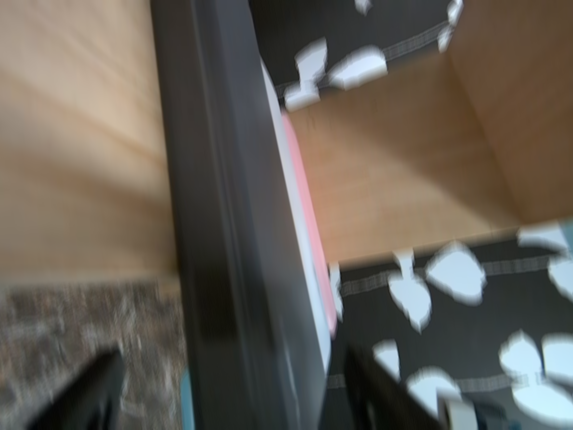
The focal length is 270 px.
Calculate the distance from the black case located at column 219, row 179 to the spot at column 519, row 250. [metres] The segment joining the black case located at column 219, row 179 and the spot at column 519, row 250 has a length of 0.768 m.
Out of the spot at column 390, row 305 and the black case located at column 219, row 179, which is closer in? Comparing how far the spot at column 390, row 305 and the black case located at column 219, row 179 are from the camera, the nearer is the black case located at column 219, row 179.
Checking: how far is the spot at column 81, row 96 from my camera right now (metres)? Relative to the camera, the spot at column 81, row 96 sits at a depth of 0.056 m.
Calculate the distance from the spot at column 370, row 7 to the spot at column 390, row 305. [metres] Between the spot at column 370, row 7 and the spot at column 390, row 305, the distance is 0.561 m.
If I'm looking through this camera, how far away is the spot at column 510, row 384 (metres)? From where the picture was taken, the spot at column 510, row 384 is about 0.620 m away.
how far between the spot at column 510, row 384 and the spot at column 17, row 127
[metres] From the spot at column 510, row 384 to the spot at column 17, row 127 it is 0.808 m.
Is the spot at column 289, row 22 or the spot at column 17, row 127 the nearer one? Out of the spot at column 289, row 22 and the spot at column 17, row 127, closest to the camera is the spot at column 17, row 127.
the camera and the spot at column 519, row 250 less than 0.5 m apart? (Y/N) N
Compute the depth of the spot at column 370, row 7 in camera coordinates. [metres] The range from the camera to the spot at column 370, row 7 is 0.400 m.
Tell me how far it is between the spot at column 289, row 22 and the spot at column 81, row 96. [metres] Measured point to point, the spot at column 289, row 22 and the spot at column 81, row 96 are 0.402 m apart.
